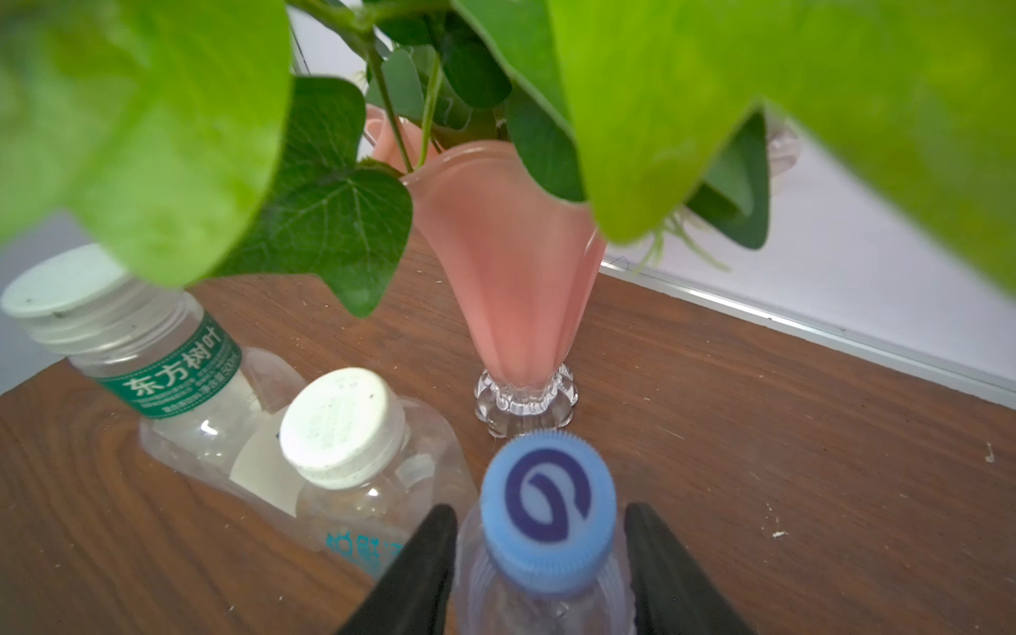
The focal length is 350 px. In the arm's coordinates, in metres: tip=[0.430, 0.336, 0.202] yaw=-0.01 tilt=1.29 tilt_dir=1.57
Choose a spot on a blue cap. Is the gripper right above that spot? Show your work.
Blue cap: pixel (547, 493)
Where the gripper would land: (528, 522)
Offset right in the picture ≈ 0.005 m
Offset up in the picture ≈ 0.002 m
Picture right, in the arm's axes = (cos(yaw), sin(yaw)) = (cos(-0.01), sin(-0.01)) = (1.000, -0.010)
Picture up, in the arm's axes = (-sin(yaw), cos(yaw)) = (0.010, 1.000)
Move = offset right × picture right + offset up × picture up = 0.005 × (1.000, -0.010) + 0.002 × (0.010, 1.000) = (0.005, 0.002) m
New position = tip + move = (0.430, 0.336) + (0.005, 0.002) = (0.435, 0.338) m
Distance to move = √(0.005² + 0.002²) = 0.005 m
Lined up (within 0.02 m)? 0.005 < 0.02, so yes
